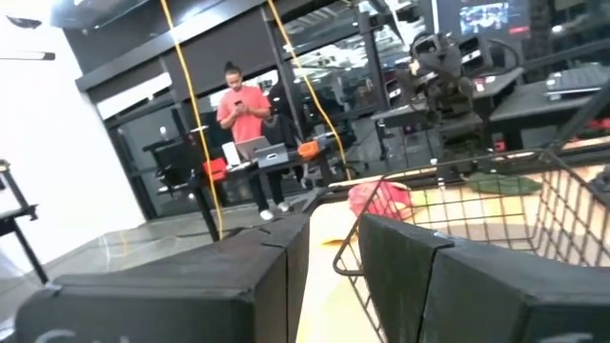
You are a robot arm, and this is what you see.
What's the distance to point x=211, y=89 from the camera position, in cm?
365.7
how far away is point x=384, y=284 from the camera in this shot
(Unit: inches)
3.4
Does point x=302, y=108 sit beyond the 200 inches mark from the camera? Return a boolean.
false
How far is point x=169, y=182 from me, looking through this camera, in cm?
262.8
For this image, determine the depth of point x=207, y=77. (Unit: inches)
143.3
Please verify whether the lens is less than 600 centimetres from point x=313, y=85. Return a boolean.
true
